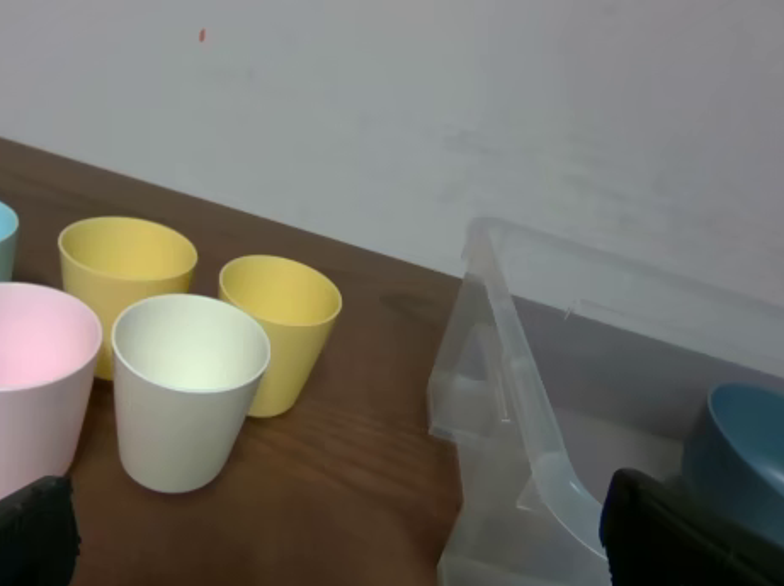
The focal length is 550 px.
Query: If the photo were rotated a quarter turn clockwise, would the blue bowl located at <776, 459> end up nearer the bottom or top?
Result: bottom
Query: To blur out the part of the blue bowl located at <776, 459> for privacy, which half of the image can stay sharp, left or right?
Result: left
